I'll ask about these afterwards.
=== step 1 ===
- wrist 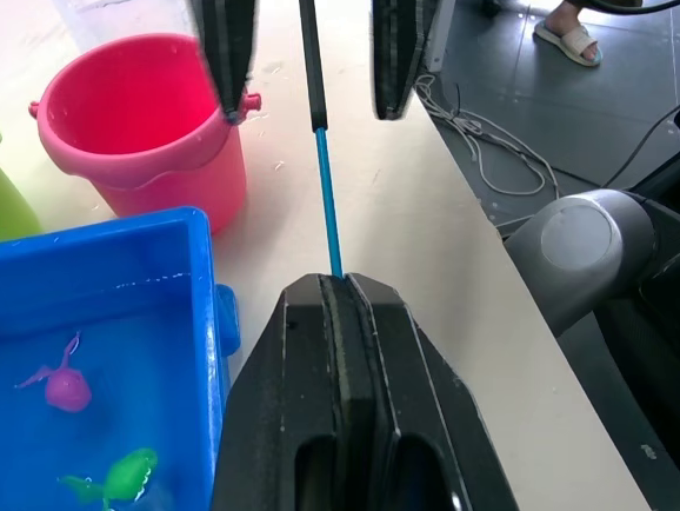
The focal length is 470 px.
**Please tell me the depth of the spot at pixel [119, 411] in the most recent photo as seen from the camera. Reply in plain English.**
From where the picture was taken, the spot at pixel [119, 411] in the most recent photo is about 231 millimetres away.

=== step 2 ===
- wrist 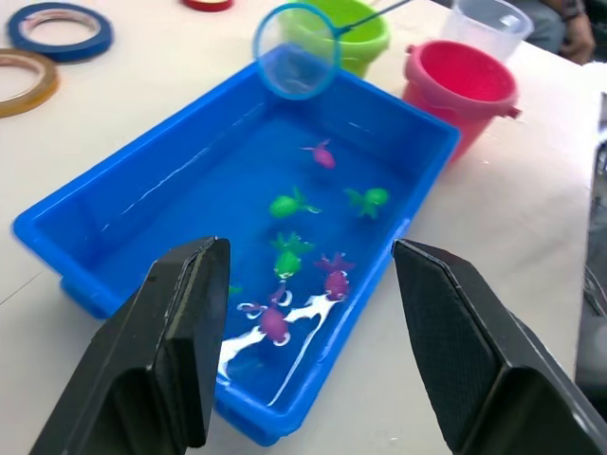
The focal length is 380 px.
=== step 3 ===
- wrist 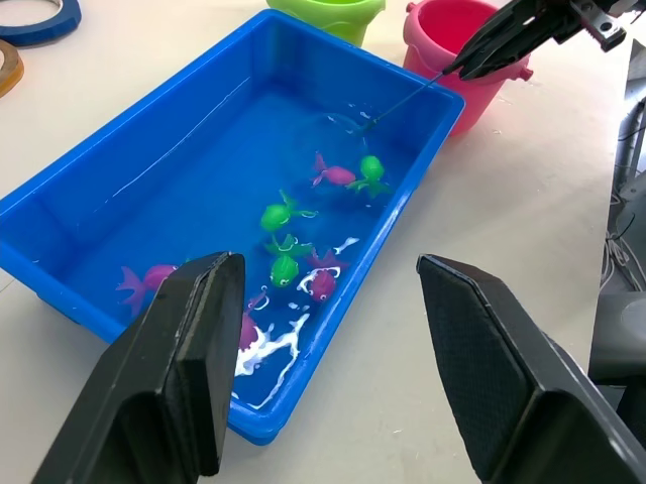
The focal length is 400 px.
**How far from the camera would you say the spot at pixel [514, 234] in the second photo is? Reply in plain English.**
From the lens, the spot at pixel [514, 234] in the second photo is about 376 millimetres away.

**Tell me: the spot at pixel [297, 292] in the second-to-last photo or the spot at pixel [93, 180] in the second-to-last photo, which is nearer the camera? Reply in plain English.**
In the comparison between the spot at pixel [297, 292] in the second-to-last photo and the spot at pixel [93, 180] in the second-to-last photo, the closer to the camera is the spot at pixel [93, 180] in the second-to-last photo.

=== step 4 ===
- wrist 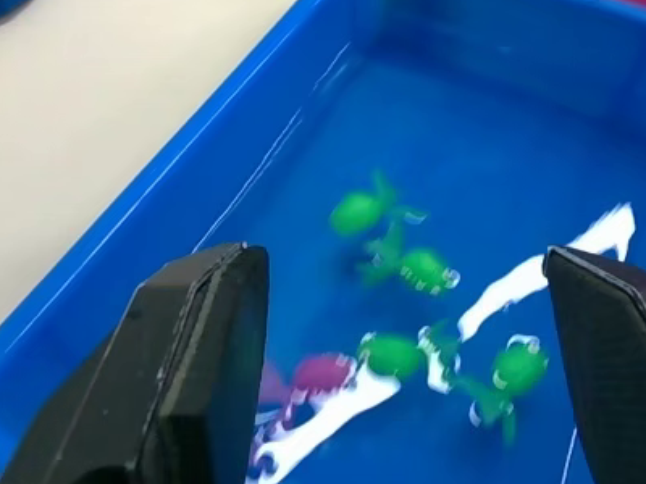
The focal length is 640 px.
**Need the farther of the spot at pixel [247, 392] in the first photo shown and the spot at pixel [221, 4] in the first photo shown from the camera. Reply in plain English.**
Between the spot at pixel [247, 392] in the first photo shown and the spot at pixel [221, 4] in the first photo shown, the one lying at greater depth is the spot at pixel [221, 4] in the first photo shown.

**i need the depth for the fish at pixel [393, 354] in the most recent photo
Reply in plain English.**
In camera coordinates, the fish at pixel [393, 354] in the most recent photo has a depth of 230 millimetres.

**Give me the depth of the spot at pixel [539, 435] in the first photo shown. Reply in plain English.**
The estimated depth of the spot at pixel [539, 435] in the first photo shown from the camera is 252 millimetres.

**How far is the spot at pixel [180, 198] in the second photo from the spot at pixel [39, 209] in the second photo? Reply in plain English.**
From the spot at pixel [180, 198] in the second photo to the spot at pixel [39, 209] in the second photo it is 105 millimetres.

